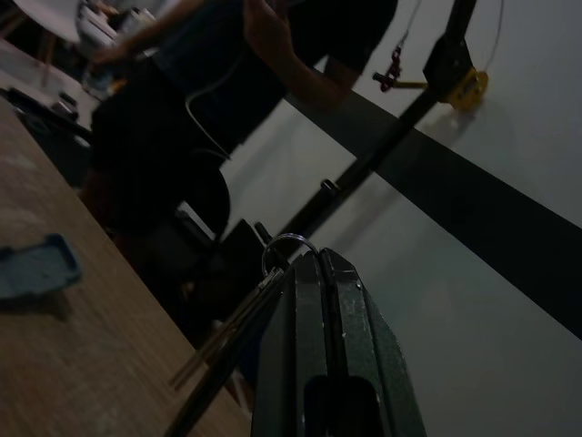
If I'm looking through this camera, how far away is the spot at pixel (384, 381)? 7 centimetres
The spot at pixel (471, 84) vs the spot at pixel (80, 278): is the first one nearer the camera? (Y/N) N
Between the spot at pixel (449, 50) and the spot at pixel (305, 344), what's the distance? 123 centimetres
From this vantage point, how far off is the spot at pixel (387, 387)? 7 centimetres
Does the camera see the spot at pixel (305, 344) at a greater distance than the spot at pixel (62, 252)? (Y/N) N
Not the pixel distance, the real one: how far is the spot at pixel (384, 381) from the spot at pixel (80, 278)? 28 centimetres
